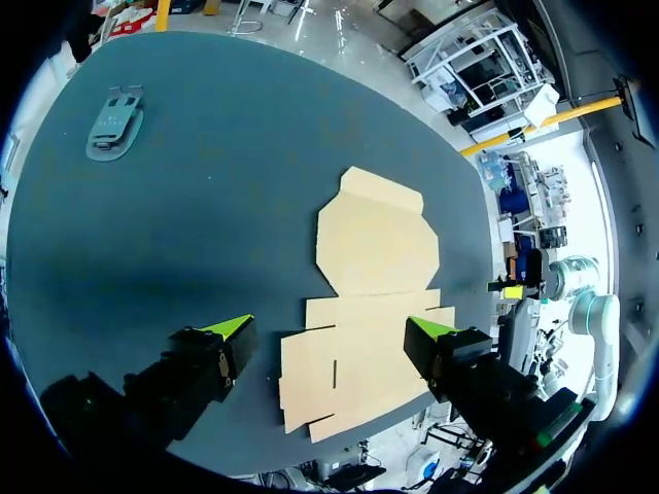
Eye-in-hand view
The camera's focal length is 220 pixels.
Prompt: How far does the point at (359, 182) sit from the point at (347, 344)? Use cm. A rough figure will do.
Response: I'd say 22 cm.

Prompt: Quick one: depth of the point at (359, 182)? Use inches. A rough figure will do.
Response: Depth: 12 in.

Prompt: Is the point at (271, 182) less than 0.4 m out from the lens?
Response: yes

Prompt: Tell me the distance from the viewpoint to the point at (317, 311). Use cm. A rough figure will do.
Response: Depth: 25 cm.

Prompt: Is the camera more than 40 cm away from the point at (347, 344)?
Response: no

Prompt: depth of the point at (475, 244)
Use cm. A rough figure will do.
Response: Maybe 52 cm.

